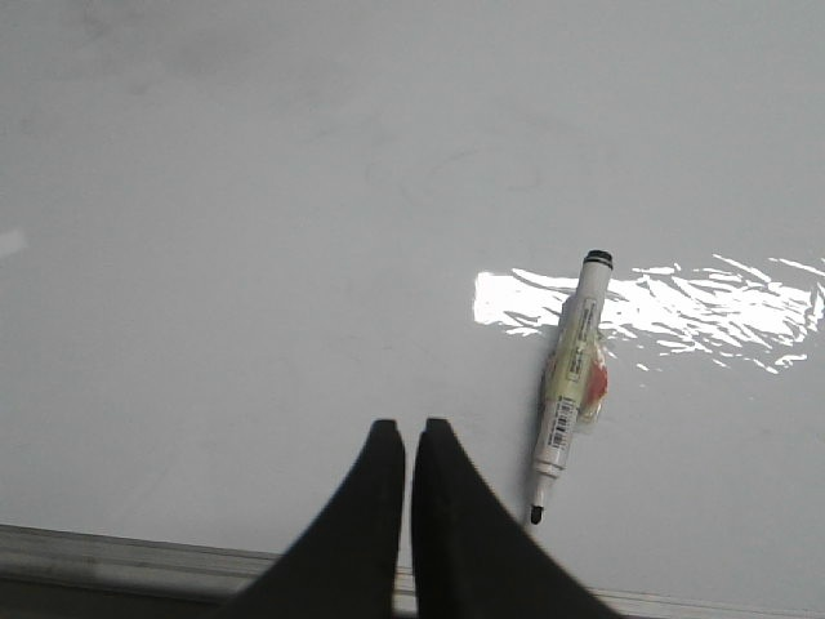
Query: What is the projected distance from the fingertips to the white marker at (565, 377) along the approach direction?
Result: Around 17.4 centimetres to go.
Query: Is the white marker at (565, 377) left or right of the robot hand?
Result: Confirmed: right.
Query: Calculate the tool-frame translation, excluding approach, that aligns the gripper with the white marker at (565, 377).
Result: You'd move 7.6 centimetres to the right and 7.8 centimetres down.
